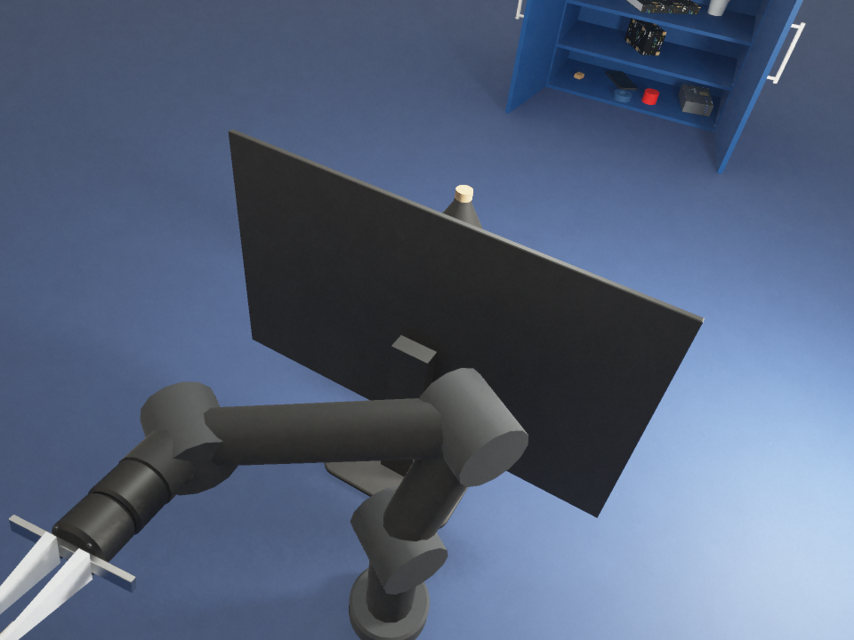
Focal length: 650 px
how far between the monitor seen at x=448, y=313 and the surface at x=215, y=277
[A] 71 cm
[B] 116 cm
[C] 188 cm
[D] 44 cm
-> [A] 71 cm
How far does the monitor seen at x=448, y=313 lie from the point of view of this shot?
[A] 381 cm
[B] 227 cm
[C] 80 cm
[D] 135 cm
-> [C] 80 cm
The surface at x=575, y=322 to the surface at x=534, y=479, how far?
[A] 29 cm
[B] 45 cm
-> [A] 29 cm
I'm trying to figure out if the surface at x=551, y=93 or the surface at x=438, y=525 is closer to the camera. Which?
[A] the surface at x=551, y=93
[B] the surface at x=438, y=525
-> [B] the surface at x=438, y=525
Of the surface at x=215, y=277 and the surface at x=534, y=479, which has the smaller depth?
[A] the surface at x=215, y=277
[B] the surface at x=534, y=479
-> [B] the surface at x=534, y=479
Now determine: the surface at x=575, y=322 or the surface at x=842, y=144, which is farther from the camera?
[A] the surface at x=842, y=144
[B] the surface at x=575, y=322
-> [A] the surface at x=842, y=144
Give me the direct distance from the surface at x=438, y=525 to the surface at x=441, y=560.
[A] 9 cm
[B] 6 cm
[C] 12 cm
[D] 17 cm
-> [B] 6 cm
